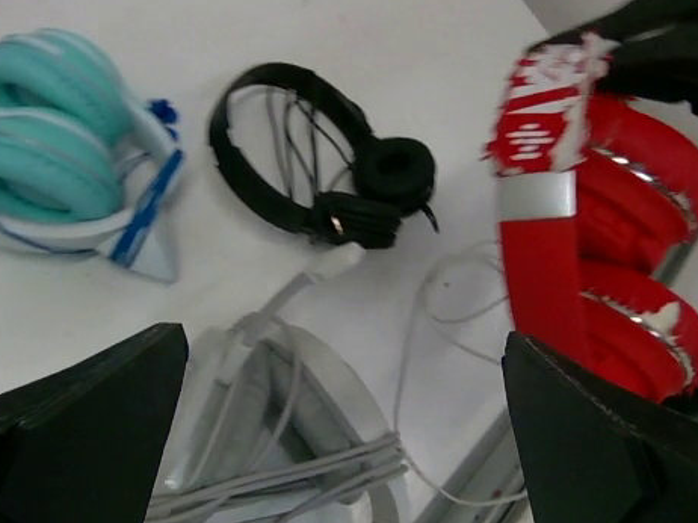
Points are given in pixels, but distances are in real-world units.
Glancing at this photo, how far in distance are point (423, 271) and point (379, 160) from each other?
4.06 inches

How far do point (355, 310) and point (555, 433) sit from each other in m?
0.367

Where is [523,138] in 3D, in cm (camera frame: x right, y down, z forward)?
(5.7, -4.0, 19.4)

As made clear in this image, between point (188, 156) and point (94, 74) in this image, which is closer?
point (94, 74)

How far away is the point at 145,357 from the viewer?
12.8cm

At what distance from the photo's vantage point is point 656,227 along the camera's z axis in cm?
22.5

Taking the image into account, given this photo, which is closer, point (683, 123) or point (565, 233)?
point (565, 233)

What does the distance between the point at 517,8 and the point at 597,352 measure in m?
0.605

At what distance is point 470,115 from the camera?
60.9cm

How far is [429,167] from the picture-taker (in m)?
0.480

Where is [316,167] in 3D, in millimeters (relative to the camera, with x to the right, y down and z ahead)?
(-27, -79, 502)

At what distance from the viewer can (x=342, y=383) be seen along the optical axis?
0.343 meters

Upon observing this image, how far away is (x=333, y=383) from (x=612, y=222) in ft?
0.593

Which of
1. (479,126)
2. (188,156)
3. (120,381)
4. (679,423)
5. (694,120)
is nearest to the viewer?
(679,423)

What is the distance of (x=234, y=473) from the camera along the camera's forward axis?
0.988 feet

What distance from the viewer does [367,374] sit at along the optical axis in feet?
1.502

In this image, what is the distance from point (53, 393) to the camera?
0.098 meters

